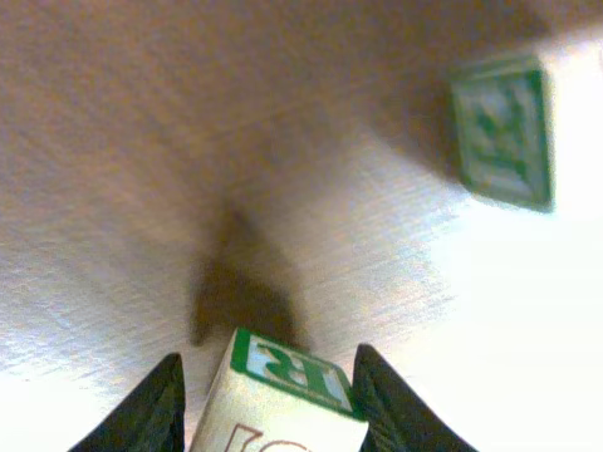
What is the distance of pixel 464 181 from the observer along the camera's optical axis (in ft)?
0.353

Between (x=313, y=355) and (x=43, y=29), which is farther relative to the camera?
(x=313, y=355)

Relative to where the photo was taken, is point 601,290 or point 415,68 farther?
point 601,290

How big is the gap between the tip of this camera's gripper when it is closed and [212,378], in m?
0.022

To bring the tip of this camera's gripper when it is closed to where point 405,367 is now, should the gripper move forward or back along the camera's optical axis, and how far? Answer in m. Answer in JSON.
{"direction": "forward", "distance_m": 0.026}

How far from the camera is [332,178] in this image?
0.101 m

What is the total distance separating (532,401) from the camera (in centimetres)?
13.4

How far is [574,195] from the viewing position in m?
0.080

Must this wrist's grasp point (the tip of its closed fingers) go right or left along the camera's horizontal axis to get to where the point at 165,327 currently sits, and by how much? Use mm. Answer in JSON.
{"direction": "left", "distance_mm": 27}

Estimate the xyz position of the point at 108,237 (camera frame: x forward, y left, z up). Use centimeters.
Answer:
(9.3, 4.6, -0.3)

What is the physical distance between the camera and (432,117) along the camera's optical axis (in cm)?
10.3

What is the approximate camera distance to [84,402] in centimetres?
10.2

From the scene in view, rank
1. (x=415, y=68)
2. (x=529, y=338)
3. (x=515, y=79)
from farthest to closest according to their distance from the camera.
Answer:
1. (x=529, y=338)
2. (x=415, y=68)
3. (x=515, y=79)

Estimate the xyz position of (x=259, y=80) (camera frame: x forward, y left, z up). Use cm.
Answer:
(9.2, 1.0, 3.3)

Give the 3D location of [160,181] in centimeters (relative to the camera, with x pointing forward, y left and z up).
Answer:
(9.3, 3.3, 1.0)

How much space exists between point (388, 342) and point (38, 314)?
0.302 feet

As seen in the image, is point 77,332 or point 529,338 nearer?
point 77,332

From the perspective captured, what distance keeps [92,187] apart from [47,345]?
1.66 inches

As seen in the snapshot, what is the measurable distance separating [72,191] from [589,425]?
0.174 metres

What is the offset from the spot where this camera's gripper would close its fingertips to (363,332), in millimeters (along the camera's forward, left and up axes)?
(20, -25, 5)

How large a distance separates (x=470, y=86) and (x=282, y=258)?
58 mm

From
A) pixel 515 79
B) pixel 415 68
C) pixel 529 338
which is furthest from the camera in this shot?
pixel 529 338

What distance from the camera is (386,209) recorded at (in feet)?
0.350

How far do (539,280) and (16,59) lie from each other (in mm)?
144

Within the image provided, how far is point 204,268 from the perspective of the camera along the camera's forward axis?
0.328 ft

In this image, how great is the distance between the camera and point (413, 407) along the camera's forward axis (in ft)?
0.220
